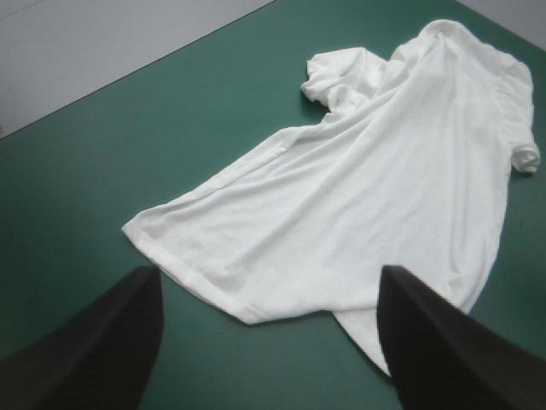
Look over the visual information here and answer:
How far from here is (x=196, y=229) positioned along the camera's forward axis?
53.8cm

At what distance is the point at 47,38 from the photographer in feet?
2.423

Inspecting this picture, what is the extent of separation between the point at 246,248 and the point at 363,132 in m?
0.245

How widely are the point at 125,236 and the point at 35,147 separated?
20.6cm

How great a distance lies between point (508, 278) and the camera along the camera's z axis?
19.90 inches

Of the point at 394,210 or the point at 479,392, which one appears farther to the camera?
the point at 394,210

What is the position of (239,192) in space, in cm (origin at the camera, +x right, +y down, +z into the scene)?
(-4.0, 1.2, 56.2)

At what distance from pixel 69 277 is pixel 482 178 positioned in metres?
0.543

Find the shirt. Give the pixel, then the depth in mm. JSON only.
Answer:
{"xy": [375, 196], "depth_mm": 562}

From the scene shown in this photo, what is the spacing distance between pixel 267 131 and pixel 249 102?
6.5cm

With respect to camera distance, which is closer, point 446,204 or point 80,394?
point 80,394

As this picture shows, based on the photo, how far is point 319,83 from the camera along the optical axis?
0.650 meters

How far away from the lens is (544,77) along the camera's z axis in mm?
691

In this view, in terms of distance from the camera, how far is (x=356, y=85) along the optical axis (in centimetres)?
66.6

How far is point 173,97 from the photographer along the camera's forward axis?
2.168 ft

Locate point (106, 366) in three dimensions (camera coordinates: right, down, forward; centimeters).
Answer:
(-3.2, 3.6, 8.3)

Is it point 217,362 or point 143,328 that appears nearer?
point 143,328

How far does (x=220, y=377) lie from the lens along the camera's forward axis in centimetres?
44.5
